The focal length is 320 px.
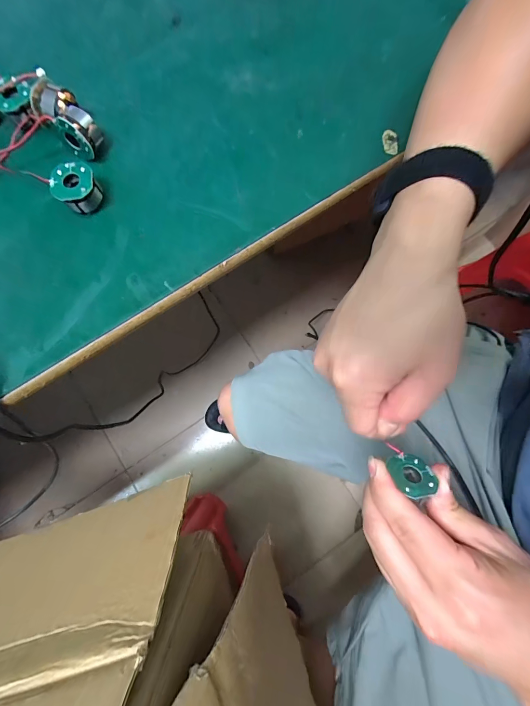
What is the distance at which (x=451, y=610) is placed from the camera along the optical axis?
164 millimetres

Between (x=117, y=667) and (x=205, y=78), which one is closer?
(x=117, y=667)

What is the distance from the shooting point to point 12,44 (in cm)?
27.5

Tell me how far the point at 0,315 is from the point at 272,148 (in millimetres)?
246

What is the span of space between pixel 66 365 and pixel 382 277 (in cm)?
22.2

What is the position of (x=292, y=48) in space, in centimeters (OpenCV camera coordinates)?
(2.4, -26.9, 28.2)

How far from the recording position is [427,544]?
0.18 m

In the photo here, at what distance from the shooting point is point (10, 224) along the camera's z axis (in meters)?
0.25

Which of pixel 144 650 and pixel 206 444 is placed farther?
pixel 206 444

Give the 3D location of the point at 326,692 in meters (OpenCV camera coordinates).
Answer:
(0.126, 0.693, 0.653)

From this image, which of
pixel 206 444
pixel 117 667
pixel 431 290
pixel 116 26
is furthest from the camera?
pixel 206 444

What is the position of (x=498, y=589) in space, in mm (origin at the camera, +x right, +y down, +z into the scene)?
(119, 121, 163)

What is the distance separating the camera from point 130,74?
10.76 inches

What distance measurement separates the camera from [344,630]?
1.609ft

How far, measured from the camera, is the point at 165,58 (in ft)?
0.92

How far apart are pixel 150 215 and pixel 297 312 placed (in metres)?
0.84

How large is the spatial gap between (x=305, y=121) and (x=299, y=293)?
77.4 centimetres

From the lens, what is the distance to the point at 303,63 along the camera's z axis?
278 mm

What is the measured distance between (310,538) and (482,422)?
0.75 m

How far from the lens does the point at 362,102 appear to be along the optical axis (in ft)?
0.91

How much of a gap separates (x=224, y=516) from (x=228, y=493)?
0.191ft

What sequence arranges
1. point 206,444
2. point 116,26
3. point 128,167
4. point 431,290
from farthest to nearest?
point 206,444
point 116,26
point 128,167
point 431,290
